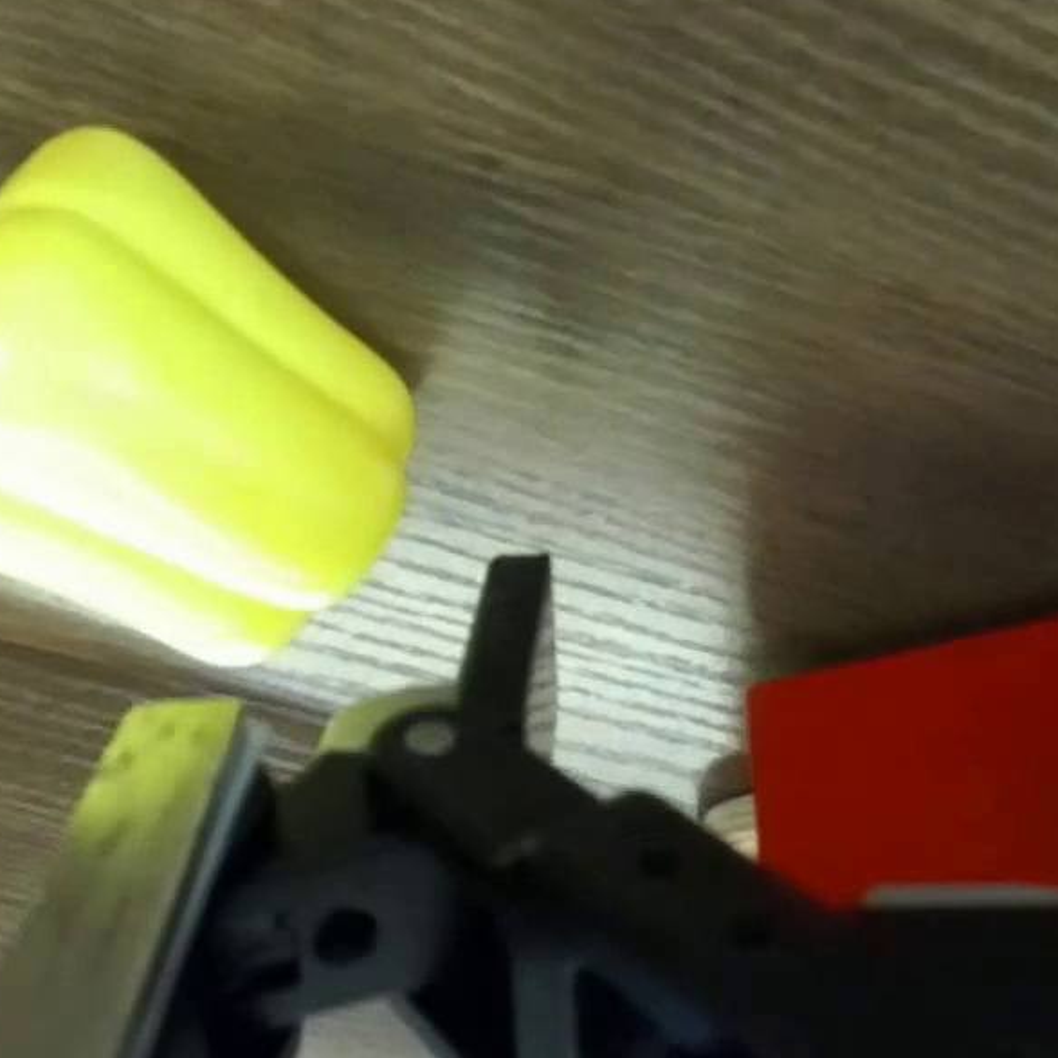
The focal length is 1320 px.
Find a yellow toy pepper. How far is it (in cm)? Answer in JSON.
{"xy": [121, 431], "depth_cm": 14.0}
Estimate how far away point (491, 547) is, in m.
0.198
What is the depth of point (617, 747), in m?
0.219
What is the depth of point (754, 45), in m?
0.158
